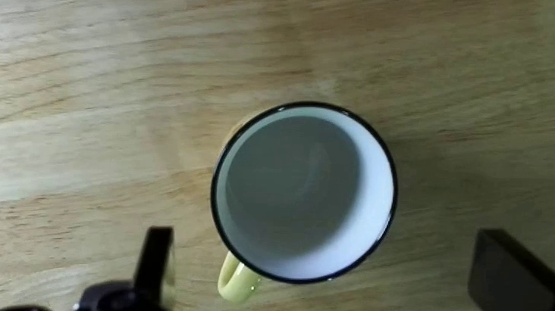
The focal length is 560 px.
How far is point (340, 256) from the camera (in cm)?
30.3
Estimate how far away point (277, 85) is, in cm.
35.9
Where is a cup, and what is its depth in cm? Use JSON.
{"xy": [305, 181], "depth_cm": 36.9}
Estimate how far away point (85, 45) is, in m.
0.350
